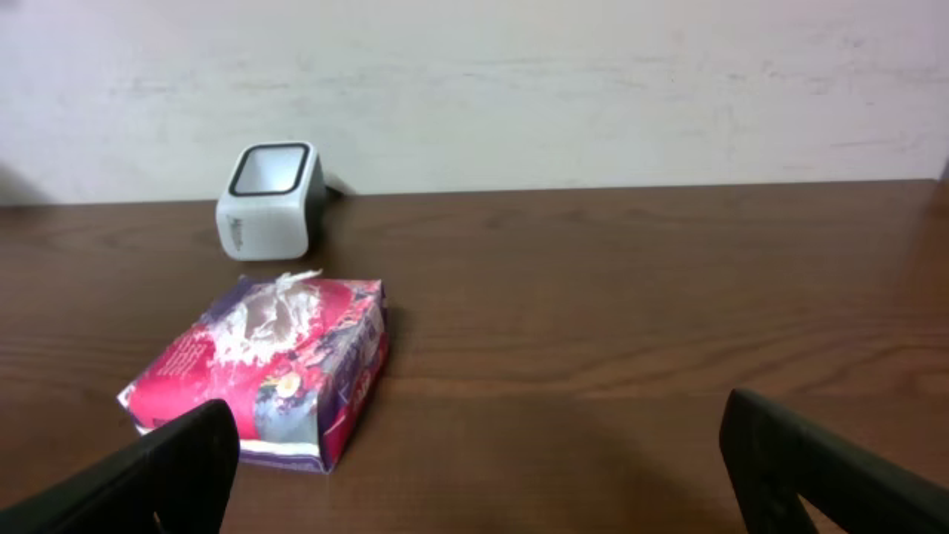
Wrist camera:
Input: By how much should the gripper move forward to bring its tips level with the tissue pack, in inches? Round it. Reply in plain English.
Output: The forward offset of the tissue pack from the gripper's fingertips along the approach axis is 6 inches.
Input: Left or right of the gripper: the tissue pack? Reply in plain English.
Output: With the gripper as reference, the tissue pack sits to the left.
